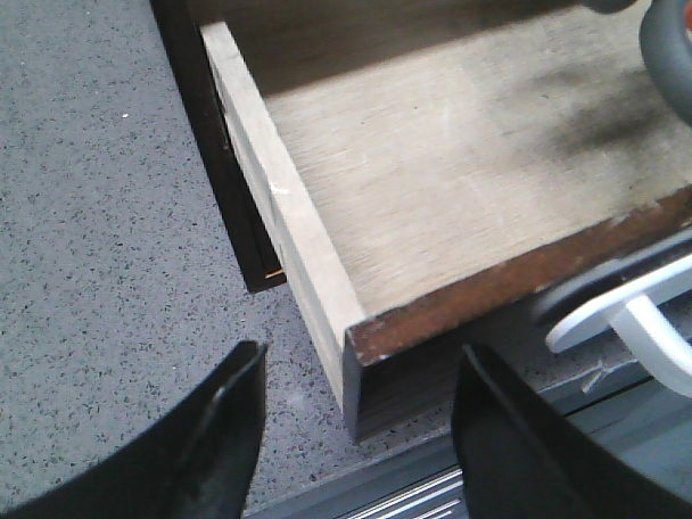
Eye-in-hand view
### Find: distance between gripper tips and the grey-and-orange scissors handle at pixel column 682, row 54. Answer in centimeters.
13.4

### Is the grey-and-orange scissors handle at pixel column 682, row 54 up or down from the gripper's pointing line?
up

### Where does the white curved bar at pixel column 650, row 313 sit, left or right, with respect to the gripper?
right

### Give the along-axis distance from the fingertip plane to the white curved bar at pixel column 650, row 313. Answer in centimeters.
3.5

